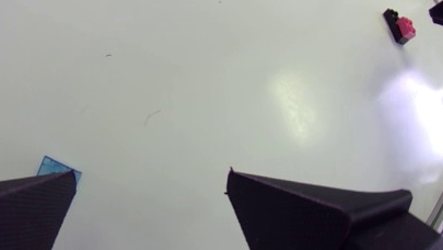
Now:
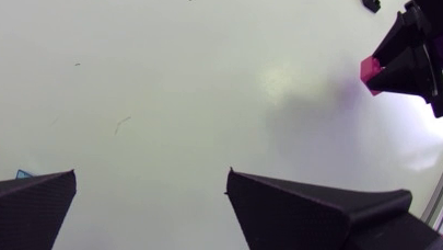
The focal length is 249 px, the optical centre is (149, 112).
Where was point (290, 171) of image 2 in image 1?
[303, 175]
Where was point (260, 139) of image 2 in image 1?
[277, 142]
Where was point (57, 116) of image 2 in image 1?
[82, 107]
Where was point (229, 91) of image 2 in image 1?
[250, 94]
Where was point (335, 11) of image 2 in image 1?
[351, 25]
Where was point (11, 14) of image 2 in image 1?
[37, 2]
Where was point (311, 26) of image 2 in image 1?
[328, 38]
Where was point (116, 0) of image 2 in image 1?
out of view
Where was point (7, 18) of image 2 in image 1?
[32, 5]
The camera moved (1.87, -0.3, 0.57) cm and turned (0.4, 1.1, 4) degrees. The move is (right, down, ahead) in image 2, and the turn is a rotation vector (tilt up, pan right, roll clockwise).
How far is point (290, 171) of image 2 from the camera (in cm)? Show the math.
Match in image 1: (303, 175)
Lens distortion: too large to triangulate
Estimated depth: about 20.1 cm
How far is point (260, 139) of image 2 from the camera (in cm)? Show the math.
Match in image 1: (277, 142)
Lens distortion: too large to triangulate
Estimated depth: about 21.2 cm
